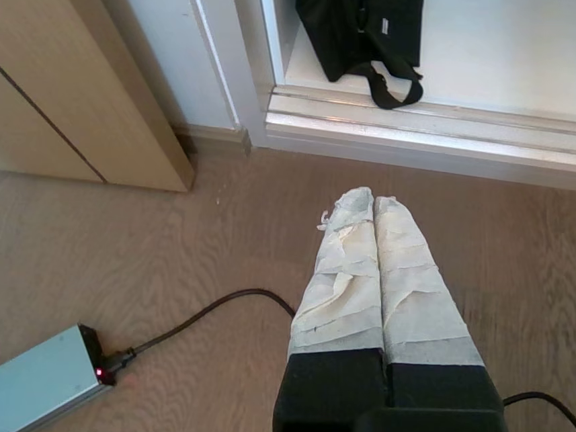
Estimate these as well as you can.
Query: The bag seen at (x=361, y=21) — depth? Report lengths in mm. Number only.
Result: 791
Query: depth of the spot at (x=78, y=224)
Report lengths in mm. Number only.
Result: 838
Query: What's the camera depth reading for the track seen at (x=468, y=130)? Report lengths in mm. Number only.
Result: 769
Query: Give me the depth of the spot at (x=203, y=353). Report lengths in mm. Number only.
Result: 713
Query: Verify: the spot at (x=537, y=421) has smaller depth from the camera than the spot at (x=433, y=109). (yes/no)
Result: Yes
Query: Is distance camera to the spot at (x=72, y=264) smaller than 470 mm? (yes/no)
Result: No
